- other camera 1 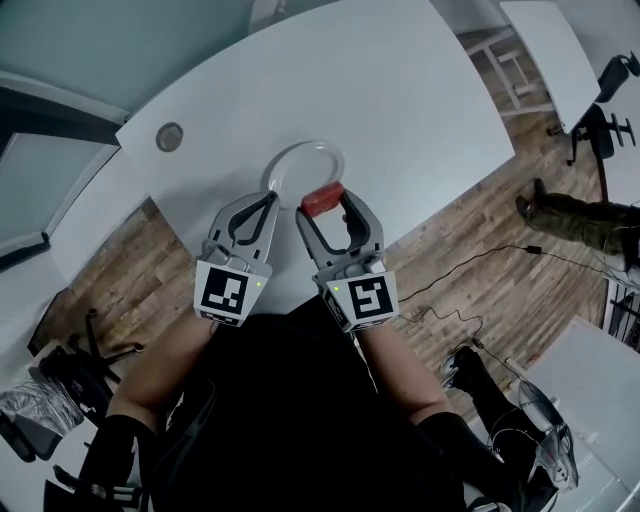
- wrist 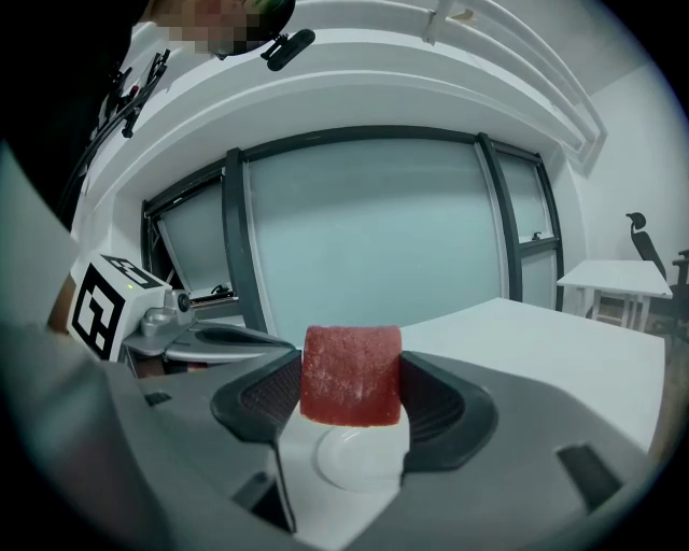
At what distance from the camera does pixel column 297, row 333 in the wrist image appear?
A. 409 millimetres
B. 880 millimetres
B
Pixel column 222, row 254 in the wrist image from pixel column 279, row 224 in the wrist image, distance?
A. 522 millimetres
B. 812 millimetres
A
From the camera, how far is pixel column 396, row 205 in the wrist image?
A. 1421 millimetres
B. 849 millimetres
B
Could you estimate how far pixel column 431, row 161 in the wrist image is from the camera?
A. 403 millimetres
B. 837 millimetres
B
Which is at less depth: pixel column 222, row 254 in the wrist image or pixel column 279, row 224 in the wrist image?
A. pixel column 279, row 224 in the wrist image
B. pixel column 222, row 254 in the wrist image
A
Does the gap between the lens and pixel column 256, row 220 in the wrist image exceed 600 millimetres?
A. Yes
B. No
A
